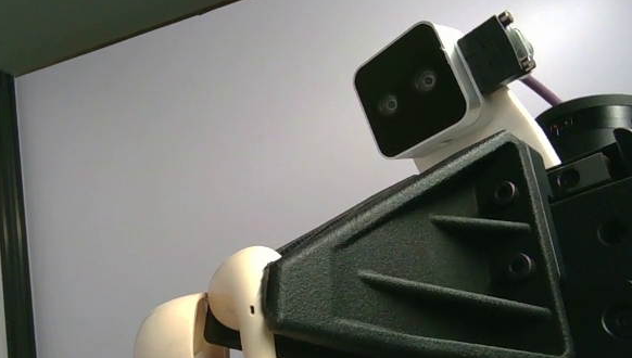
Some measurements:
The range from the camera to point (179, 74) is 72.3 centimeters.
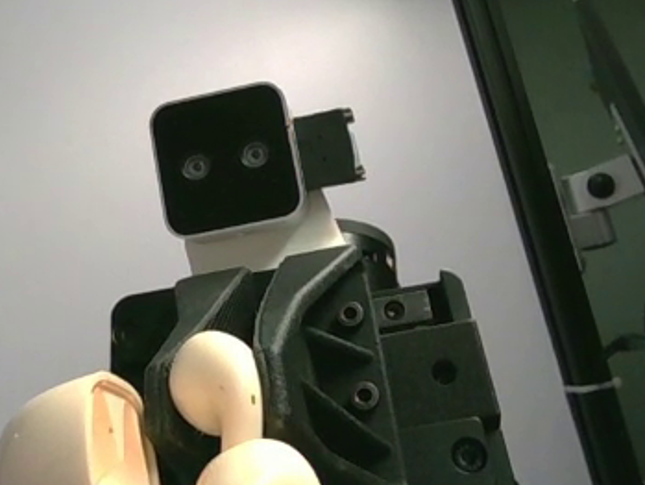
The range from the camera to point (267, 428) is 13.6 centimeters.
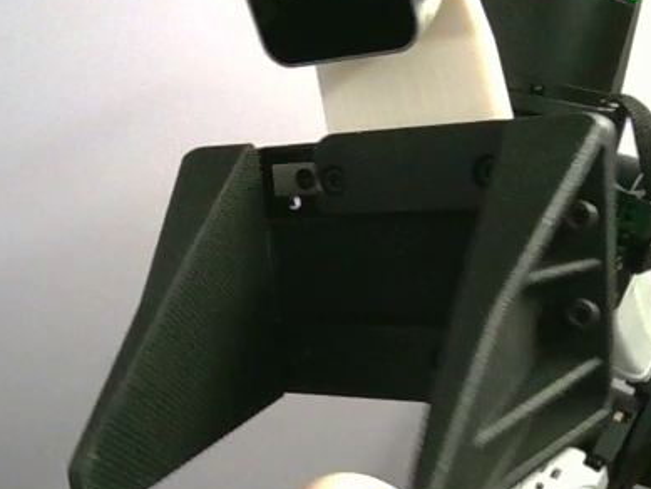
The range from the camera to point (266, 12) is 17.6 centimeters.
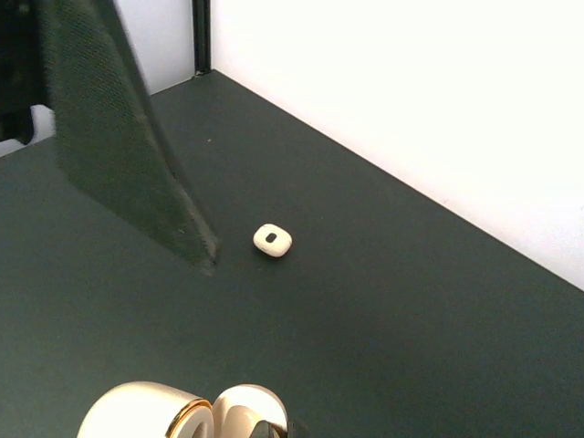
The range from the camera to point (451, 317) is 56.0 centimeters.
